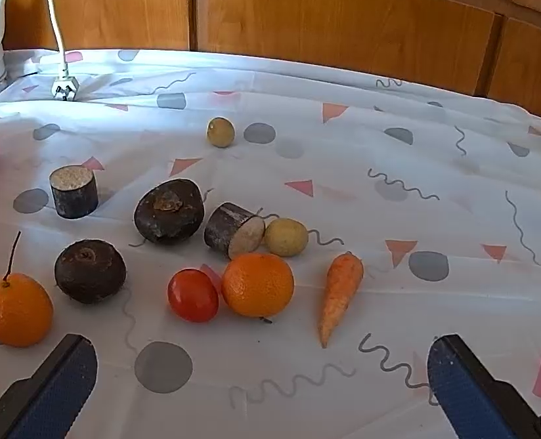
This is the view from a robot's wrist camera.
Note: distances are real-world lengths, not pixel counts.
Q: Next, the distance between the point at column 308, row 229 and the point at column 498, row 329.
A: 5.9 in
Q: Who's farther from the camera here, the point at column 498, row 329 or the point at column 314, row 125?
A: the point at column 314, row 125
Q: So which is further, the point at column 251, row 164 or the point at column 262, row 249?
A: the point at column 251, row 164
